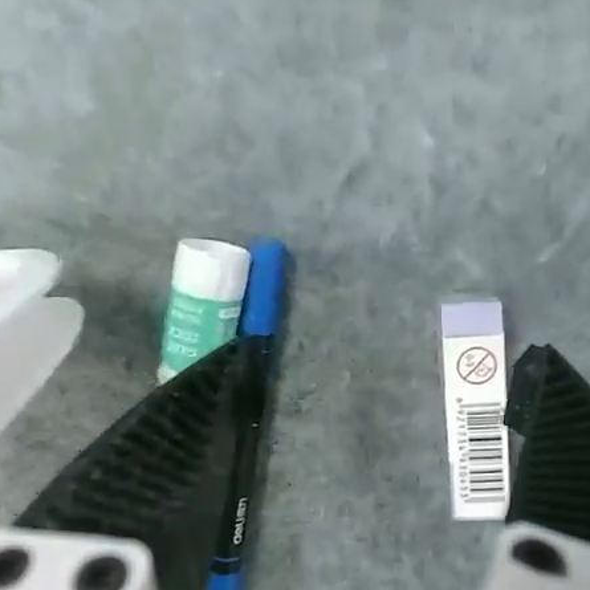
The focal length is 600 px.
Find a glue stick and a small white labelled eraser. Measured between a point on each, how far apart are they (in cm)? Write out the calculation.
Glue stick: pixel (202, 305), depth ≈ 15.4 cm
Small white labelled eraser: pixel (473, 402), depth ≈ 15.4 cm
Difference in the image plane ≈ 7.4 cm
Depth difference = 15.4 - 15.4 = 0.0 cm
Distance = sqrt(difference in the image plane^2 + depth difference^2) = sqrt(7.4^2 + 0.0^2) = 7.4 cm
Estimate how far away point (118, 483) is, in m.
0.090
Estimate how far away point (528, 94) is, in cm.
15.3
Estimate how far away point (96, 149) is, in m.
0.169
